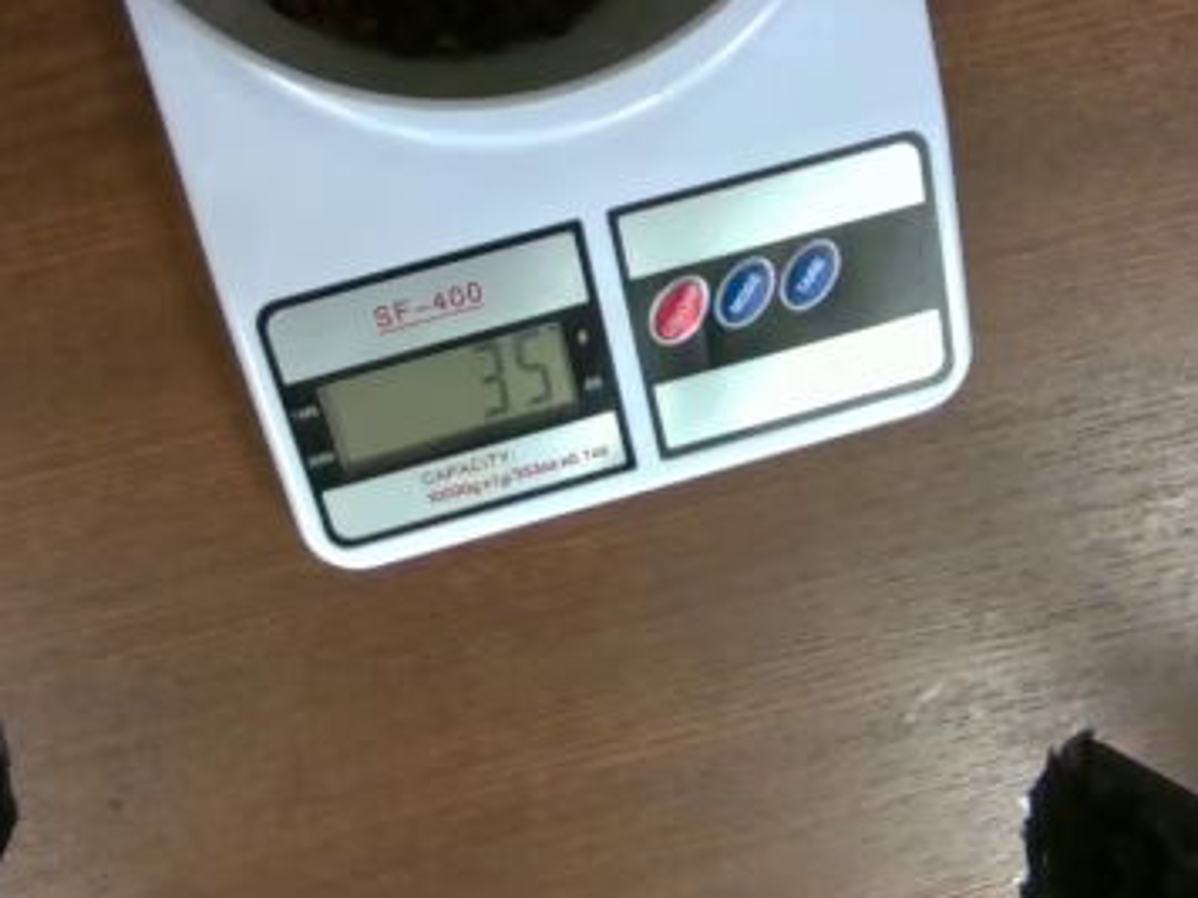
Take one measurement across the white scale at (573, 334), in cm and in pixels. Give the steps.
True span ~ 15.2 cm
Opposite edges: (185, 185), (934, 52)
Apparent span = sqrt((934 - 185)**2 + (185 - 52)**2) = 761 px
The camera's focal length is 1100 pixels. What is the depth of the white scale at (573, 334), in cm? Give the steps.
Depth = focal length * true span / apparent span = 1100 * 15.2 / 761 = 22.0 cm
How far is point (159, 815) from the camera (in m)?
0.258
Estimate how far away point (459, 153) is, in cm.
21.5
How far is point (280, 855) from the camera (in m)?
0.263
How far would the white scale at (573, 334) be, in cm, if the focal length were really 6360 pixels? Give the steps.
Depth = focal length * true span / apparent span = 6360 * 15.2 / 761 = 127.0 cm
